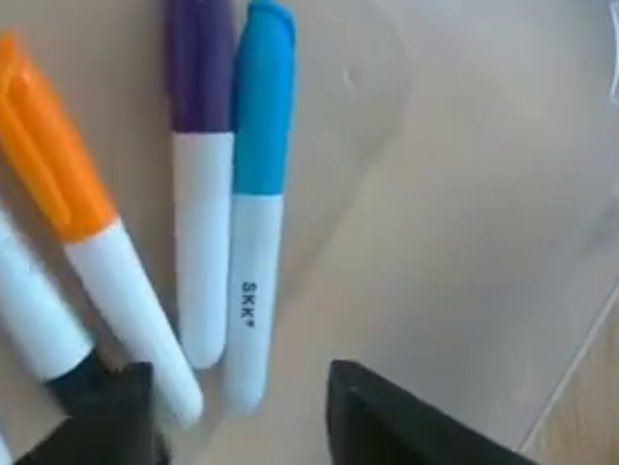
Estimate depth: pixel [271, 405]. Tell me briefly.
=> It's about 17.9 cm away.
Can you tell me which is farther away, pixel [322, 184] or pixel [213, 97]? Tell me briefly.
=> The more distant is pixel [322, 184].
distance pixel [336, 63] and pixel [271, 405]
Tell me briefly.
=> My estimate is 8.3 cm.
